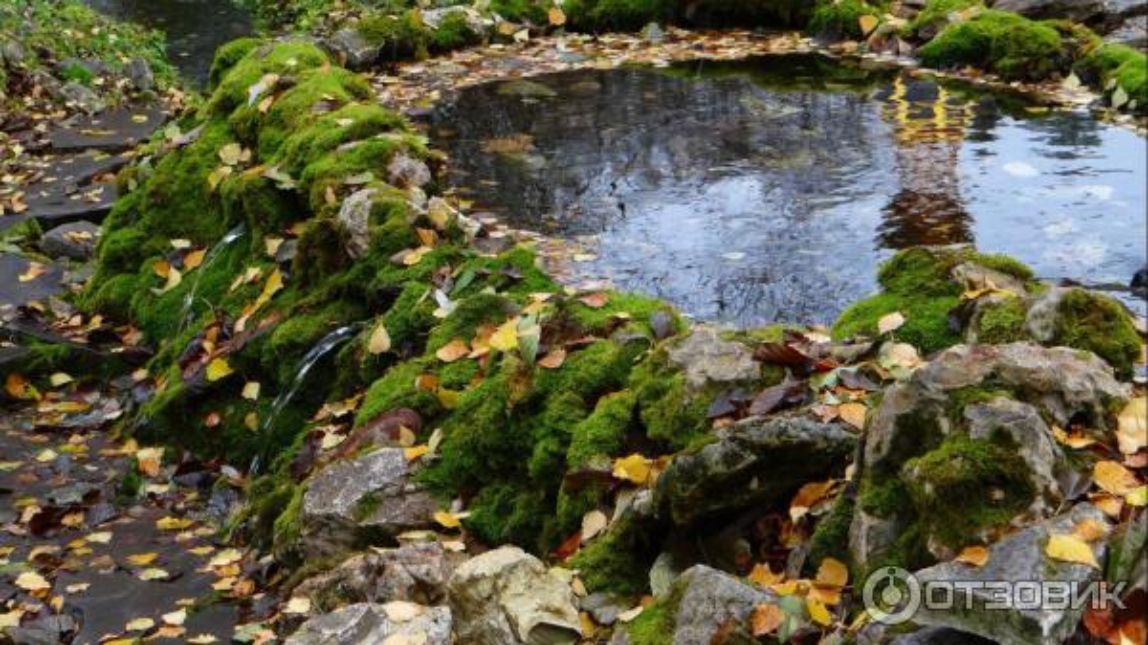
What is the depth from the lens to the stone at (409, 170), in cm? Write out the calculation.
Opposite edges: (386, 171), (430, 171)
True size across the line of sight ~ 27.0 cm
Size in pixels = 430 - 386 = 44 px
Focal length ~ 1200 px
Depth = focal length * true size / size in pixels = 1200 * 27.0 / 44 = 736.4 cm
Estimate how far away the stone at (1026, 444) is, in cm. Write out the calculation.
Opposite edges: (964, 409), (1065, 497)
True size across the line of sight ~ 36.8 cm
Size in pixels = sqrt((1065 - 964)**2 + (497 - 409)**2) = 134 px
Depth = focal length * true size / size in pixels = 1200 * 36.8 / 134 = 329.6 cm
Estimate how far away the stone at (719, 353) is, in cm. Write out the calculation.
Opposite edges: (668, 360), (750, 351)
True size across the line of sight ~ 31.2 cm
Size in pixels = sqrt((750 - 668)**2 + (360 - 351)**2) = 82 px
Depth = focal length * true size / size in pixels = 1200 * 31.2 / 82 = 456.6 cm
